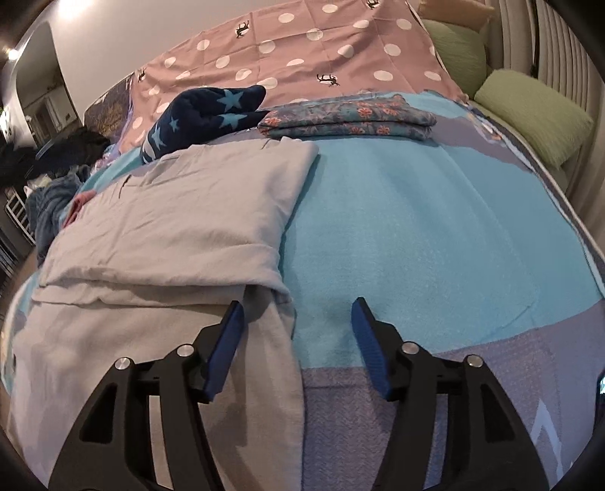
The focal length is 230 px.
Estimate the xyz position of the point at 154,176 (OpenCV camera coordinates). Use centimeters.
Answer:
(-19.1, -9.2, 25.3)

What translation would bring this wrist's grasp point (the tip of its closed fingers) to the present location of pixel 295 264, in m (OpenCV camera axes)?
(-0.003, -0.025, 0.010)

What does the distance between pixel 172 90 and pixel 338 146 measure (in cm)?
104.0

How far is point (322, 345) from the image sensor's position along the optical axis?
105mm

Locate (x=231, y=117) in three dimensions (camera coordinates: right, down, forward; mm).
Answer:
(-119, -226, 351)

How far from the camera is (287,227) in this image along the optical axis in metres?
0.161

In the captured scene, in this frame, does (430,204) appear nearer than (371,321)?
No

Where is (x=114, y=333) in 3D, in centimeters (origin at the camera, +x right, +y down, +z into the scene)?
(-13.5, 6.4, 11.9)

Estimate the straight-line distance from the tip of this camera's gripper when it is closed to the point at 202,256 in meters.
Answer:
0.071

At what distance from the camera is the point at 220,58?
72.7 cm

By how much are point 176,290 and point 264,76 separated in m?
0.831

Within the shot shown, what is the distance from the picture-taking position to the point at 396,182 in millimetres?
179

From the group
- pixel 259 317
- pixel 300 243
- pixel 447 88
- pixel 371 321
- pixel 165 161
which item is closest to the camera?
pixel 371 321

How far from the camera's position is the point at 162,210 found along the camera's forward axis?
207 millimetres

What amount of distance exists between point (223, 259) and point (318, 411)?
97mm

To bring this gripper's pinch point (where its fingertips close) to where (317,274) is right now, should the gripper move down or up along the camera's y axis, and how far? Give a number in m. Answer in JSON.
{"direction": "up", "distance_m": 0.020}

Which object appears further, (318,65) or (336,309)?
(318,65)

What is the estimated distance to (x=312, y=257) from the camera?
0.141 meters

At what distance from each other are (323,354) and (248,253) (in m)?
0.068

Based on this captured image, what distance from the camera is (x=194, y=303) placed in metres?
0.125

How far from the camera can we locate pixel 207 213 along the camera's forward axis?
6.95 inches

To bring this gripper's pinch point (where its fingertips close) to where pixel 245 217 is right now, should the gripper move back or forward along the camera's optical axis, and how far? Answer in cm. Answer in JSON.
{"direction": "forward", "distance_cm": 2.1}

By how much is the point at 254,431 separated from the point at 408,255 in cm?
12.8

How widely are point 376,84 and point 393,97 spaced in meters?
0.384

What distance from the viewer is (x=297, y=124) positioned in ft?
0.805

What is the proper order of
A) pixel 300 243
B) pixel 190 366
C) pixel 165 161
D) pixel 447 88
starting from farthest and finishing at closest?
1. pixel 447 88
2. pixel 165 161
3. pixel 300 243
4. pixel 190 366

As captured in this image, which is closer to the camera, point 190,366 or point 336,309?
point 190,366
